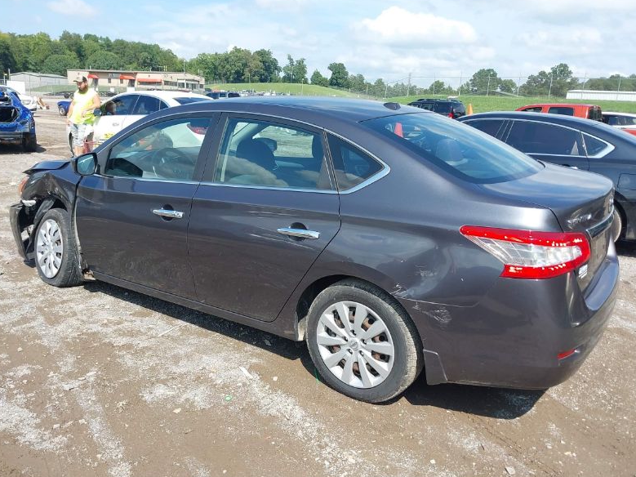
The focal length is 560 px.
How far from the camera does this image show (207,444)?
2.90 metres

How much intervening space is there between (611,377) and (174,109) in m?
3.56

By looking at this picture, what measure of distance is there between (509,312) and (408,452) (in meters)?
0.89

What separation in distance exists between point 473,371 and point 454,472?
51 centimetres

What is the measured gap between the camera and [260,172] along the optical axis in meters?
3.60

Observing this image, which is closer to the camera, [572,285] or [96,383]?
[572,285]

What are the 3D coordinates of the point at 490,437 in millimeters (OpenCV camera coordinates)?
(933, 1077, 3017)

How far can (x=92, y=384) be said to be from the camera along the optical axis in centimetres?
344

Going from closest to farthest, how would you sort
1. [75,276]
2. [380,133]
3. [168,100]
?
[380,133] < [75,276] < [168,100]

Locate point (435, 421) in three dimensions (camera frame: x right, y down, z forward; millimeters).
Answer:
(663, 1034, 3142)

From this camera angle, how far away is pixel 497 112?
7.65 metres

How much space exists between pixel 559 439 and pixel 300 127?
2.32 metres

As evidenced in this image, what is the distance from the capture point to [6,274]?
212 inches

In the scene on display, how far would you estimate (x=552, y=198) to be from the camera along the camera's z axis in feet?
9.36

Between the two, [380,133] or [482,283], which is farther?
[380,133]

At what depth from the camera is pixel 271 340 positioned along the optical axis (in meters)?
4.11

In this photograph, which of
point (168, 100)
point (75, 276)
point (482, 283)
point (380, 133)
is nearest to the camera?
point (482, 283)

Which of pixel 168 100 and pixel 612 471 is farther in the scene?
pixel 168 100

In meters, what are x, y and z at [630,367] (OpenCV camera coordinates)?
(2.14, 0.89, 3.82)

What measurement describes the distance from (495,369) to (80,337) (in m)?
2.90

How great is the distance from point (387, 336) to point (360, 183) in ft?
2.83

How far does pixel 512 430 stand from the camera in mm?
3092

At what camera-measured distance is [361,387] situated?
3.25 metres
